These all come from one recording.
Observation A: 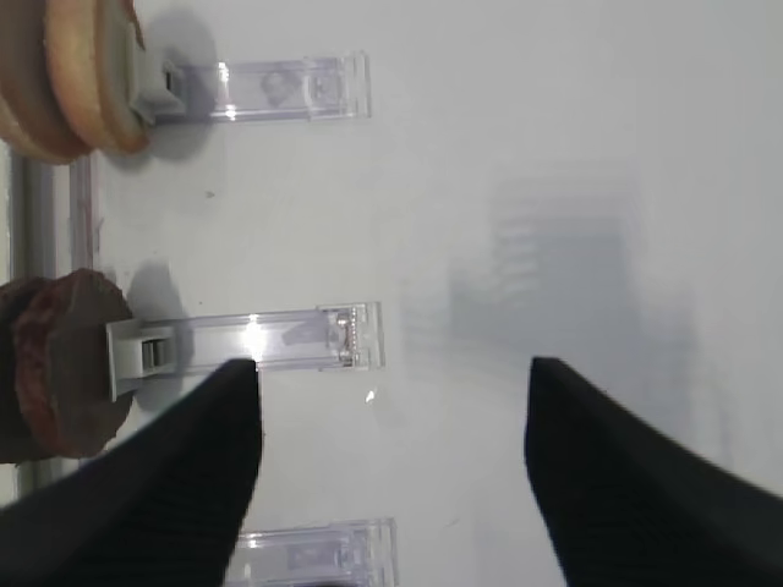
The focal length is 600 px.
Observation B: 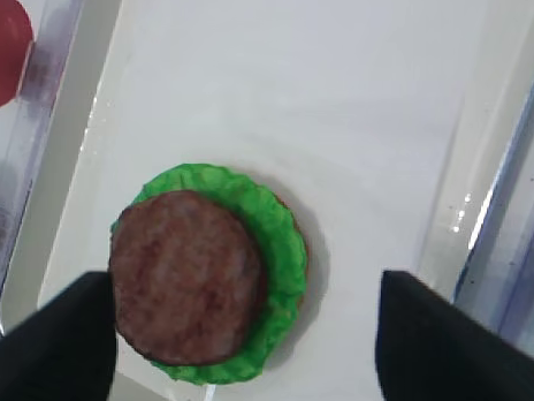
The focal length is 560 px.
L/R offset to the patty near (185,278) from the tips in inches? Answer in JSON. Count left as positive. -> {"left_in": 1.2}
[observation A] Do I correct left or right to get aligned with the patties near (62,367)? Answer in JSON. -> {"estimate": "left"}
